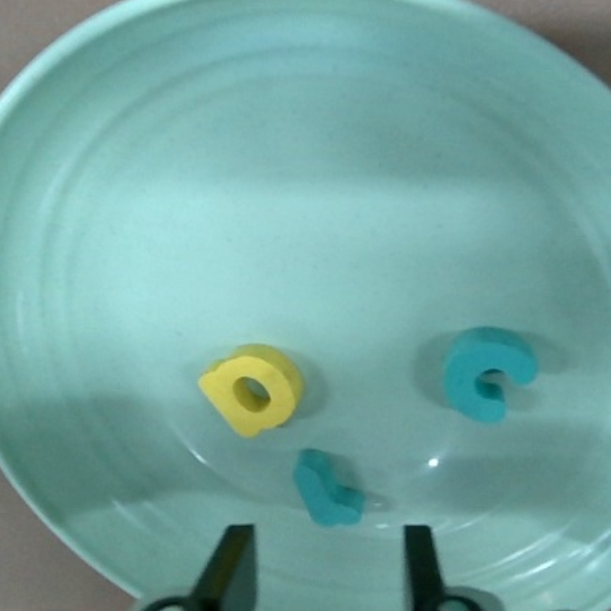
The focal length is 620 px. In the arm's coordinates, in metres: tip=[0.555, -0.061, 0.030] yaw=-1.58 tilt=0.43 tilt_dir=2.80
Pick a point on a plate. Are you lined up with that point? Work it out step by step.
Plate: pixel (337, 168)
Where the gripper would land: (342, 495)
Gap right in the picture ≈ 0.002 m
Gap up in the picture ≈ 0.097 m
Picture right, in the arm's axes = (cos(yaw), sin(yaw)) = (cos(-1.58), sin(-1.58)) = (-0.009, -1.000)
Picture up, in the arm's axes = (-sin(yaw), cos(yaw)) = (1.000, -0.009)
Move = gap right × picture right + gap up × picture up = 0.002 × (-0.009, -1.000) + 0.097 × (1.000, -0.009) = (0.097, -0.003) m
Goal = tip + move = (0.555, -0.061) + (0.097, -0.003) = (0.652, -0.064) m
Distance to move = √(0.097² + (-0.003)²) = 0.097 m
Lined up (within 0.02 m)? 0.097 ≥ 0.02, so no
